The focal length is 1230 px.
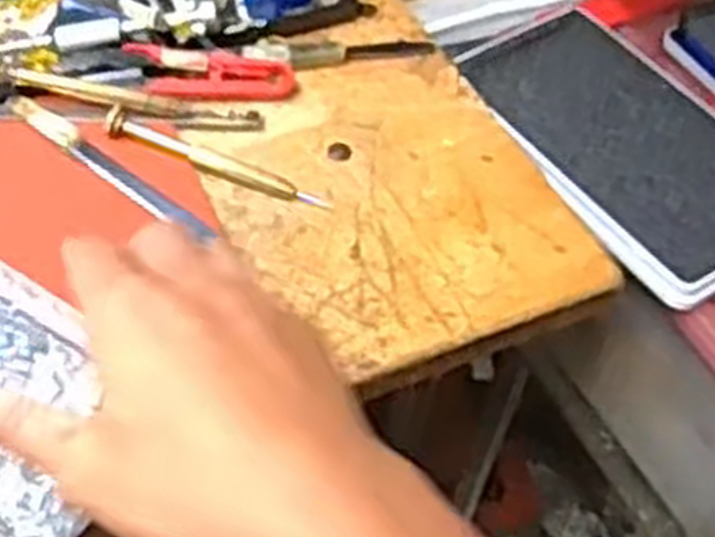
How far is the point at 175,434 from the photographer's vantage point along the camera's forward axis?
35.0 centimetres

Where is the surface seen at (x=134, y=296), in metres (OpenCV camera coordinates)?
(-0.068, 0.009, 0.374)

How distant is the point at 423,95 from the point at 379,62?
0.030 metres

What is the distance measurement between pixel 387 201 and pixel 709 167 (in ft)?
0.566

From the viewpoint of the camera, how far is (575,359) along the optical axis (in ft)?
2.350

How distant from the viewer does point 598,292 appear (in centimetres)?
53.9

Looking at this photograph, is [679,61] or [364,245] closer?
[364,245]

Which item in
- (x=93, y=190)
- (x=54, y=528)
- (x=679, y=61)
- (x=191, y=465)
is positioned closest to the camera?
(x=191, y=465)

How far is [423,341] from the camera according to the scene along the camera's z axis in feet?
1.684

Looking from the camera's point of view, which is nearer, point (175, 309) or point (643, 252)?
point (175, 309)

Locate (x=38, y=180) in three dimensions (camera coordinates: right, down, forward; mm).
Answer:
(-141, -39, 538)

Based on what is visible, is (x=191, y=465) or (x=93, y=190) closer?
(x=191, y=465)

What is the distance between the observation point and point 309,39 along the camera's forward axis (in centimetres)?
61.6

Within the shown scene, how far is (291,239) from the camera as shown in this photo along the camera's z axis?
1.783 ft

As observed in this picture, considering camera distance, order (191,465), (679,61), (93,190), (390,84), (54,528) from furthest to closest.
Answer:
(679,61), (390,84), (93,190), (54,528), (191,465)

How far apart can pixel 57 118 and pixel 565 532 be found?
2.346ft

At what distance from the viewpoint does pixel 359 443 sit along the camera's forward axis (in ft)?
1.194

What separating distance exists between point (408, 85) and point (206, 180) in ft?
0.394

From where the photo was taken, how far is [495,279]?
1.768 ft

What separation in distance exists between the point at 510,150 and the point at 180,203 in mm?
160

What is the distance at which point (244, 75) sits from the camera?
23.27 inches

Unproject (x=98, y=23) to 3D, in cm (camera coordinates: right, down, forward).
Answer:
(-12.6, -12.0, 59.1)

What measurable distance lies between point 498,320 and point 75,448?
217 millimetres
